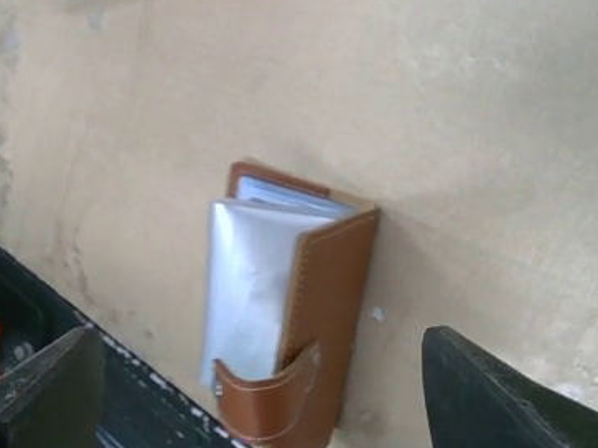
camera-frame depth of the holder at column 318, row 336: 27.0 cm
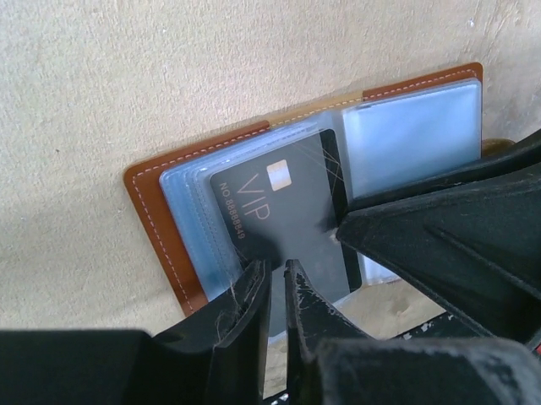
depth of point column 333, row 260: 16.6 cm
